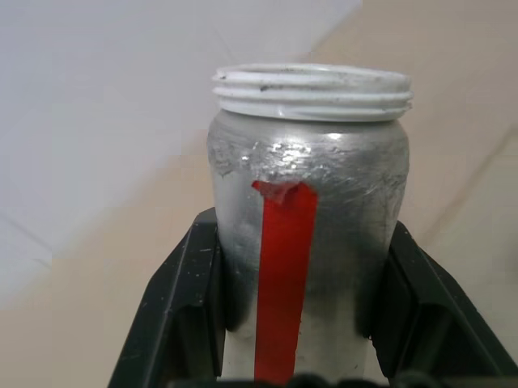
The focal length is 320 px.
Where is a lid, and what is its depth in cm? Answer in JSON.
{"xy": [281, 90], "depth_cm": 5.8}
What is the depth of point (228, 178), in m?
0.064
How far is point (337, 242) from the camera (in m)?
0.061
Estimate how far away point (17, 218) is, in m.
0.373
